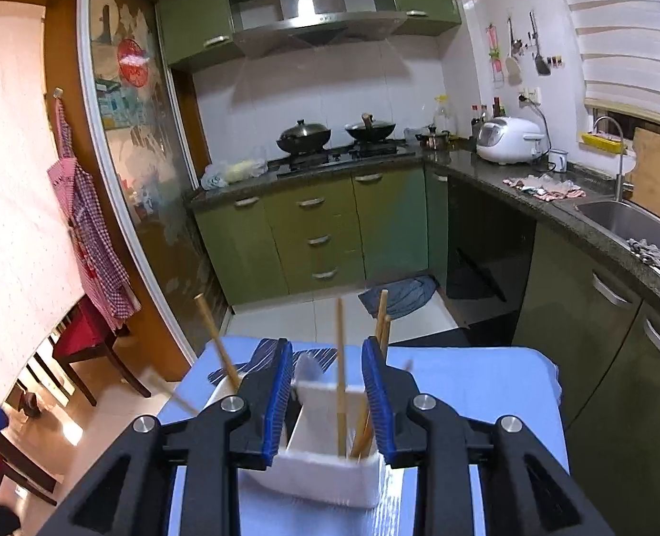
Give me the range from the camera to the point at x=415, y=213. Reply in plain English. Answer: It's roughly 1.58 m from the lens.
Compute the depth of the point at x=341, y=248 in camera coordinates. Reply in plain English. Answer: I'd estimate 1.66 m.
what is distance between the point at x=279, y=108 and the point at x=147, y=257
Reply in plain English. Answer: I get 1.29 m.
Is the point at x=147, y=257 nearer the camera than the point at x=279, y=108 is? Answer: Yes
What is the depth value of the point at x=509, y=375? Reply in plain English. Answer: Estimated at 0.34 m.
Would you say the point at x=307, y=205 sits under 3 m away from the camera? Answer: Yes
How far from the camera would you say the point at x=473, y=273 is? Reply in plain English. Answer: Its depth is about 1.15 m.
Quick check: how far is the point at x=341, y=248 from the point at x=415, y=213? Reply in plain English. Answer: Approximately 0.46 m.
